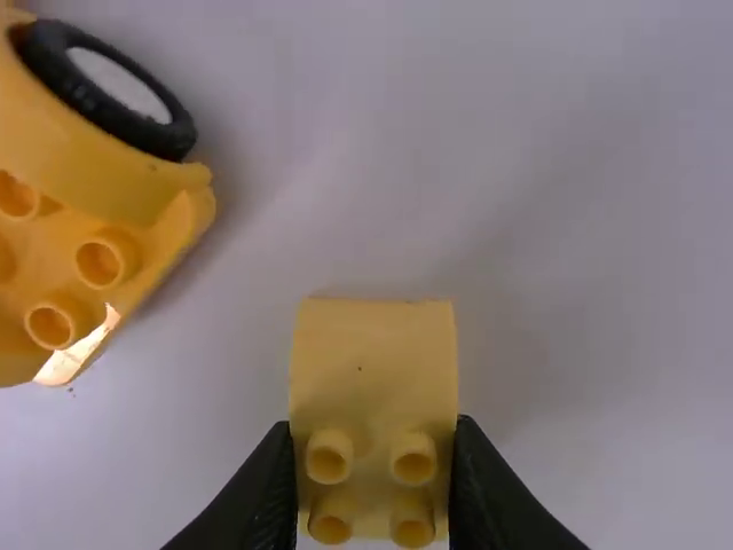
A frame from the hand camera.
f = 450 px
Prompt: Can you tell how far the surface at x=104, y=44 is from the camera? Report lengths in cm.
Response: ~7.3cm

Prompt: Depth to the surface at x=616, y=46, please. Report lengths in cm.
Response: ~7.5cm

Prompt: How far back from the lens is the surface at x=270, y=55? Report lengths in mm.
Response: ~79mm

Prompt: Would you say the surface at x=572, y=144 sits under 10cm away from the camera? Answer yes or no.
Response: yes

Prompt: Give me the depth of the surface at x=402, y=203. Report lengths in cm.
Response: ~8.7cm

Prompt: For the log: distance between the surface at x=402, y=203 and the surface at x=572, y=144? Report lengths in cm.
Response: ~3.3cm

